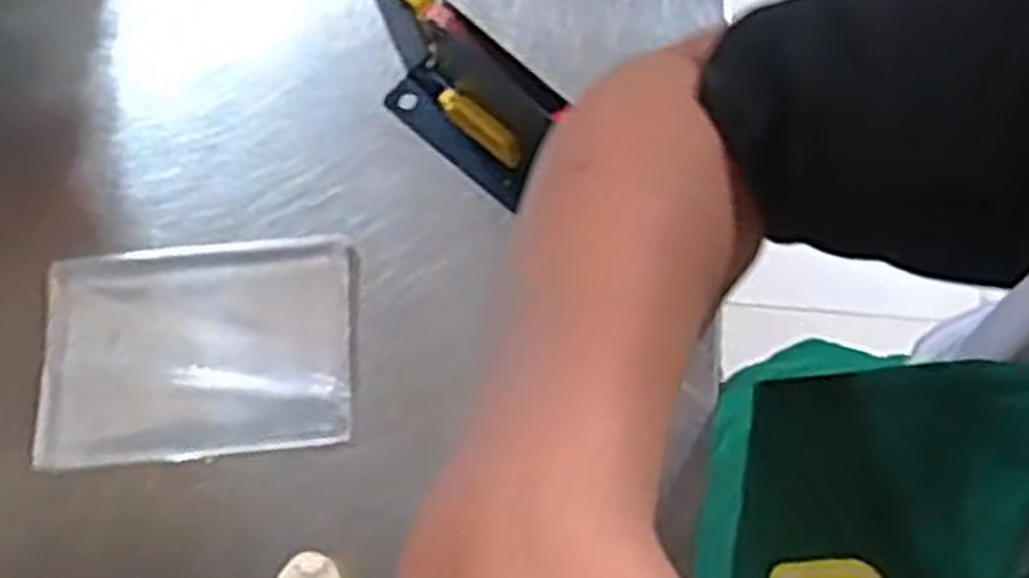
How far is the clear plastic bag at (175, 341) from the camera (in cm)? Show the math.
Endpoints: (41, 365), (354, 340)
Actual span ≈ 19.4 cm
Apparent span = √((354 - 41)² + (365 - 340)²) = 314 px
Focal length ≈ 1080 px
Depth = focal length · actual span / apparent span = 1080 · 19.4 / 314 = 66.7 cm
